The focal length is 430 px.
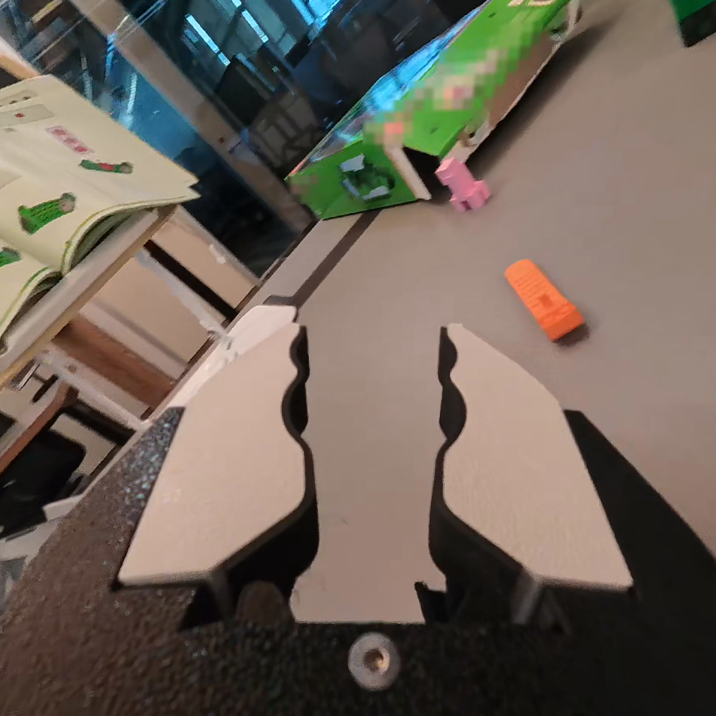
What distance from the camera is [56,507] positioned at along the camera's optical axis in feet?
1.458

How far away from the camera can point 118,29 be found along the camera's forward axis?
322.3 centimetres

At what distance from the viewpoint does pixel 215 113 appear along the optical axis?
3615 mm

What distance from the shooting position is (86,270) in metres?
0.388

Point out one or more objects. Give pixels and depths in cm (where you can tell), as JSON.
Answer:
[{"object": "orange brick separator", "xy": [544, 307], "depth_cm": 20.0}, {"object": "grey table", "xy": [692, 177], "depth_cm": 20.3}, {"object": "green set box", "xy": [435, 111]}]

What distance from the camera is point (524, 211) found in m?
0.285

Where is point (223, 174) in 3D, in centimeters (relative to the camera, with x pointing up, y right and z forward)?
(159.2, -115.0, 378.3)

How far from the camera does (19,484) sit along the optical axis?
1.483m

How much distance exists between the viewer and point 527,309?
22.2 centimetres

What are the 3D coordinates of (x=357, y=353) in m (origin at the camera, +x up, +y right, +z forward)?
(0.003, 0.001, 0.313)

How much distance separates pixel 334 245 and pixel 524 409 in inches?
18.17

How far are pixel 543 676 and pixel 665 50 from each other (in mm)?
402

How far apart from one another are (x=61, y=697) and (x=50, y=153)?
49.2 cm

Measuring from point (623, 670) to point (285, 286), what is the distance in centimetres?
53.1

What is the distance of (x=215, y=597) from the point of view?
0.208 ft
